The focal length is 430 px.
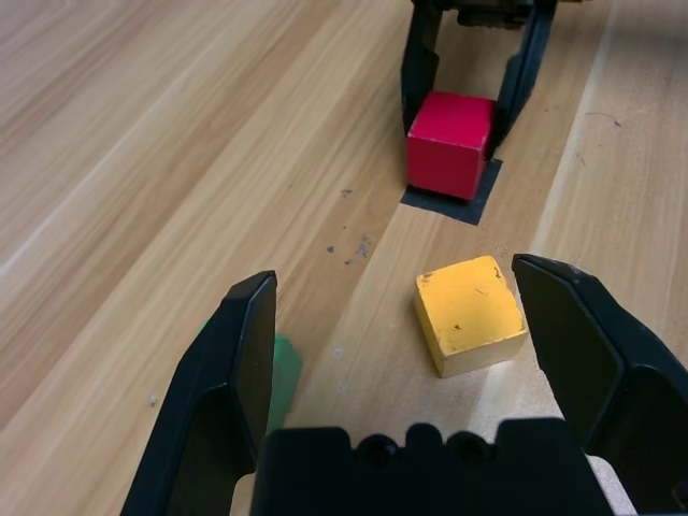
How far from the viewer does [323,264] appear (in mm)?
255

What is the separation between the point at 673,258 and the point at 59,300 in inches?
14.05

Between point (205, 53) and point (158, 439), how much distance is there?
14.58 inches

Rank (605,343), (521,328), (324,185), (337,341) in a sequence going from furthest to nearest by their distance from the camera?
(324,185) → (337,341) → (521,328) → (605,343)

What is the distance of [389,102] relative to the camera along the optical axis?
316 mm

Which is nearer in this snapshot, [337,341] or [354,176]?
[337,341]

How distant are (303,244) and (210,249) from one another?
61mm

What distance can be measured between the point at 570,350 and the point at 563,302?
0.036 feet

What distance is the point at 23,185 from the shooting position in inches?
12.39

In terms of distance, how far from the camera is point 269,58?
351mm

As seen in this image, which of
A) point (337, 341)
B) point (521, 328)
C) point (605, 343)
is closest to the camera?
point (605, 343)

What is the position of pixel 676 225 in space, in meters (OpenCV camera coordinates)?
(0.186, -0.020, 0.235)

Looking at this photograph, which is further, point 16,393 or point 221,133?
point 221,133

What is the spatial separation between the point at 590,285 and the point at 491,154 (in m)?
0.16

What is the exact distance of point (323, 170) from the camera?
29.4 cm

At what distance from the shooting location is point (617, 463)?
8.3cm

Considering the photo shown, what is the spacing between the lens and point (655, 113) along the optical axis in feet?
0.90

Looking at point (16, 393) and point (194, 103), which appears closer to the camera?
point (16, 393)

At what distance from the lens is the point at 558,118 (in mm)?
285

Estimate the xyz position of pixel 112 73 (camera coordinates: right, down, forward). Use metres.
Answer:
(-0.200, -0.162, 0.365)

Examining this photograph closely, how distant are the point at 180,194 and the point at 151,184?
2.6cm

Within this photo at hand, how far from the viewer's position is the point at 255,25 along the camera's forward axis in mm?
372

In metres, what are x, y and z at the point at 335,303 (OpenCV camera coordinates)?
(-0.005, 0.024, 0.242)
